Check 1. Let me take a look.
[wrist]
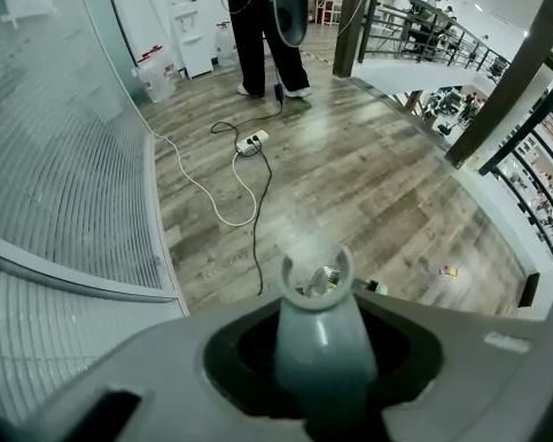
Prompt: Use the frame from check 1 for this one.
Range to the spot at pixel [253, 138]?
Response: Close to 106.6 cm.

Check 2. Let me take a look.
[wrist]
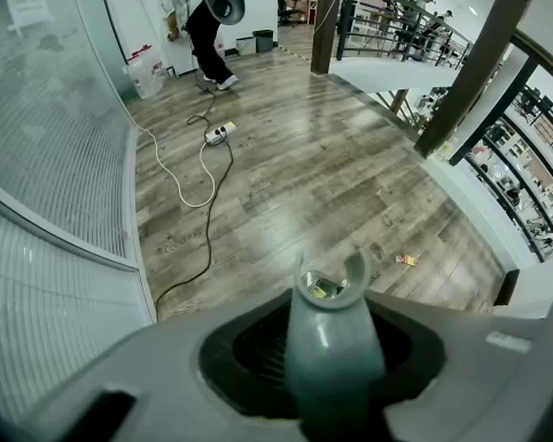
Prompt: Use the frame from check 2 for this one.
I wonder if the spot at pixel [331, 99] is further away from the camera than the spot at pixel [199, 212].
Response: yes

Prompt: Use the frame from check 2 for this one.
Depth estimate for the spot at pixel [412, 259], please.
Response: The depth is 70.2 cm.

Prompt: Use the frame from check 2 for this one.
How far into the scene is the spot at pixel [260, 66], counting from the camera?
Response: The depth is 172.0 cm.

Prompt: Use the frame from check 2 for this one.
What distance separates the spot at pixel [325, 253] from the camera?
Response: Looks like 77.6 cm.

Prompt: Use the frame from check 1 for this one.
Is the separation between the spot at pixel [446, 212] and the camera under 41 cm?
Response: no

